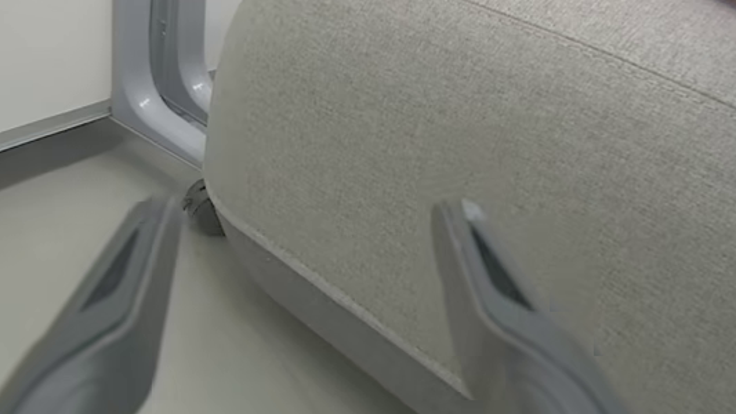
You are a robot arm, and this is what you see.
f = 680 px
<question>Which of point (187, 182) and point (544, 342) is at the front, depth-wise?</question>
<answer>Point (544, 342).</answer>
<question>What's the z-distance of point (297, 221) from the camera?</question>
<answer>Around 47 cm.</answer>
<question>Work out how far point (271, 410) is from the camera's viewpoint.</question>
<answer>Around 53 cm.</answer>
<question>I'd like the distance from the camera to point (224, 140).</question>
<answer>Around 50 cm.</answer>
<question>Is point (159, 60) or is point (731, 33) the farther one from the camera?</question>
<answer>Point (159, 60).</answer>
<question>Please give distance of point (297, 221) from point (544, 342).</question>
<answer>Around 40 cm.</answer>
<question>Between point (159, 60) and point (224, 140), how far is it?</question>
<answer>Around 29 cm.</answer>
